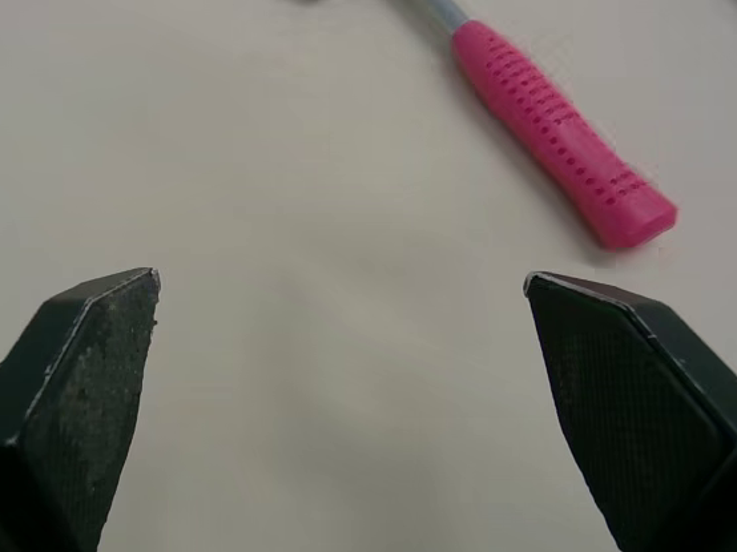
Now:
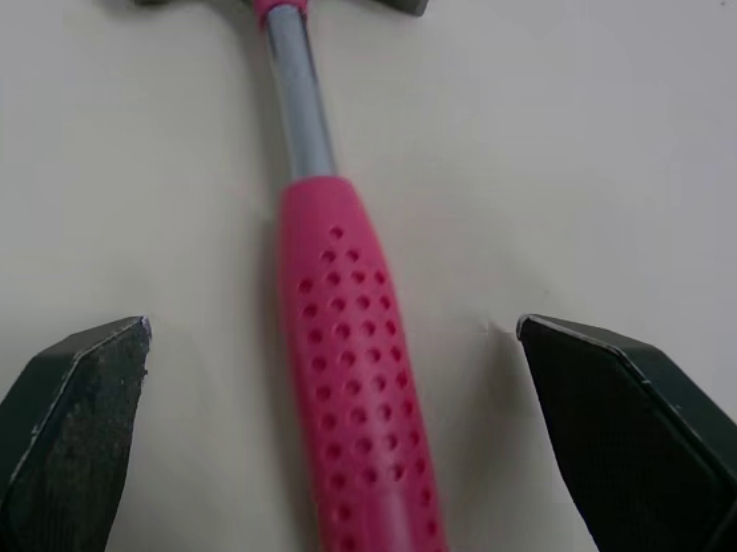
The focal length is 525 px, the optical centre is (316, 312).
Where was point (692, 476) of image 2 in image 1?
on the gripper
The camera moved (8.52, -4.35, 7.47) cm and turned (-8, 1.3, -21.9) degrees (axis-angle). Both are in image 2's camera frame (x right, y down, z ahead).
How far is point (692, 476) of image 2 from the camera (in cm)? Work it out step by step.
In image 1: it moves with the camera, so can't triangulate
Depth ≈ 5.8 cm
